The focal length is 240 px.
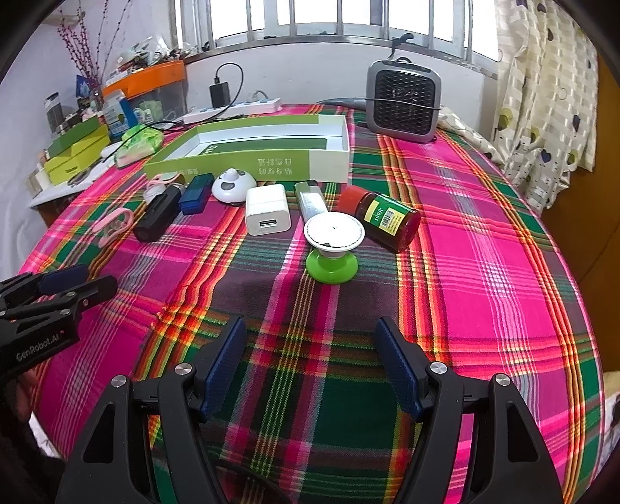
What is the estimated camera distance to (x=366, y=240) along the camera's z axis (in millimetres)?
172

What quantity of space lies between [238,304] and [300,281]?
41 mm

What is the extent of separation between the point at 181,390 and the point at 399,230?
0.468 ft

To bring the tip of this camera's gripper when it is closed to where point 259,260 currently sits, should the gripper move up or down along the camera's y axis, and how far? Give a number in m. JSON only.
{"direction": "up", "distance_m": 0.037}

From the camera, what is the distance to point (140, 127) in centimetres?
37.0

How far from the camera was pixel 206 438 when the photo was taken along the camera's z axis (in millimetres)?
83

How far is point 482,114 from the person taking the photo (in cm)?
52.7

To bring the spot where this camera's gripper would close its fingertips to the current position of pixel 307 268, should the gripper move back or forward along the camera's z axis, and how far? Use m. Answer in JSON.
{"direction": "forward", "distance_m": 0.020}

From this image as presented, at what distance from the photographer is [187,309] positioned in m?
0.135

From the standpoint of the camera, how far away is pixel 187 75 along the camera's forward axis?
0.572 m

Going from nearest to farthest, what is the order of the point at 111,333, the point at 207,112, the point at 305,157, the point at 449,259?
the point at 111,333 < the point at 449,259 < the point at 305,157 < the point at 207,112

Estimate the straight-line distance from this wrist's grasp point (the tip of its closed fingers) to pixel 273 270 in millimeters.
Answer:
46

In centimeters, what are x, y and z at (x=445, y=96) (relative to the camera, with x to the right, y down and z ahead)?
(43.3, -52.0, 52.8)

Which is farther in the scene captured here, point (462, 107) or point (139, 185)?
point (462, 107)

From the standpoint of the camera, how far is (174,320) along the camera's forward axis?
0.129 m

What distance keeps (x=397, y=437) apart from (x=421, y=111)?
0.392 m

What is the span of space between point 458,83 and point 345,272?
799 millimetres

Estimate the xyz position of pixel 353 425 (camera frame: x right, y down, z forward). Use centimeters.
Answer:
(2.1, 7.6, 9.0)

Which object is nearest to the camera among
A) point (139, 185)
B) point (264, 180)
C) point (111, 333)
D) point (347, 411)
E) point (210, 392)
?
point (210, 392)

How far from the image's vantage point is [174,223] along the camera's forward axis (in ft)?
0.643

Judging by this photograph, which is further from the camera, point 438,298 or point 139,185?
point 139,185

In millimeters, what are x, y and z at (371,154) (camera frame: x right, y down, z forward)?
(83, -140, 284)

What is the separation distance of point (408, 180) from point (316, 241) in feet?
0.558

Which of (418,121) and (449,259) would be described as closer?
(449,259)

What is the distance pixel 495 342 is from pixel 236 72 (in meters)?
0.888

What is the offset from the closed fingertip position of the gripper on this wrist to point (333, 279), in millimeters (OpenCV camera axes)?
(14, -25, 14)

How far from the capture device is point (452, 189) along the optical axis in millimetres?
225
